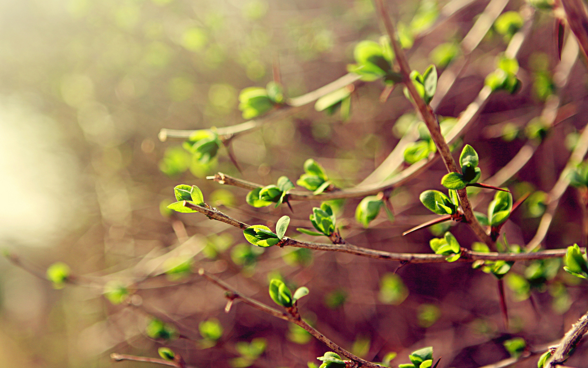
> I'd like the distance from the camera to the small green leaf at (x=260, y=236).
A: 0.177 m B: 0.096 m
B
> I'd like the distance from the camera to the thorn at (x=503, y=303).
A: 0.062 m B: 0.123 m
B
> I'd like the distance from the camera to the leaf cluster at (x=270, y=193).
A: 0.114 m B: 0.053 m
A
